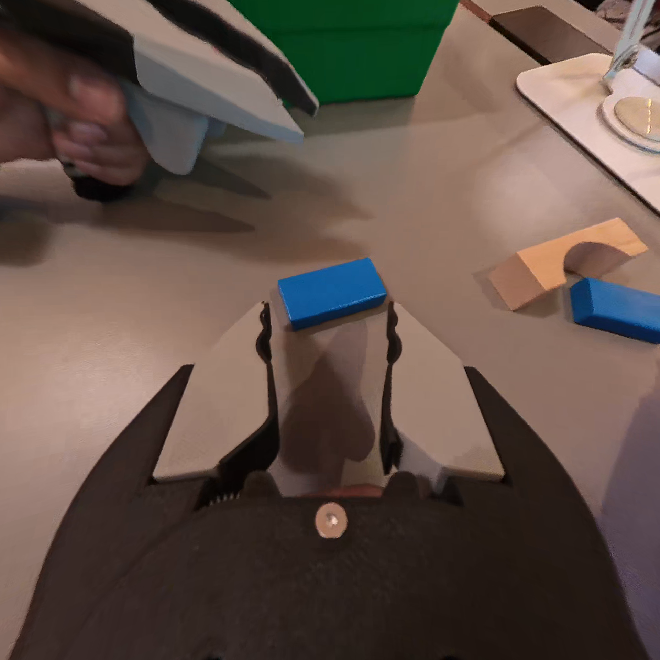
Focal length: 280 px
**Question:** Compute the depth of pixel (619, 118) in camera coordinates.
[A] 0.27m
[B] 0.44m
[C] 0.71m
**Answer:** A

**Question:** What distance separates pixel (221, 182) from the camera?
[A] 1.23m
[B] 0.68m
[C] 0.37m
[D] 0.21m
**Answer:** D

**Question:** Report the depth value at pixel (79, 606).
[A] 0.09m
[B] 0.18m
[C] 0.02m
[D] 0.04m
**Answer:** D

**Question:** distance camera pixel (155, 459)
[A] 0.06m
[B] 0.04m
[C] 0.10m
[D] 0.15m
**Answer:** A

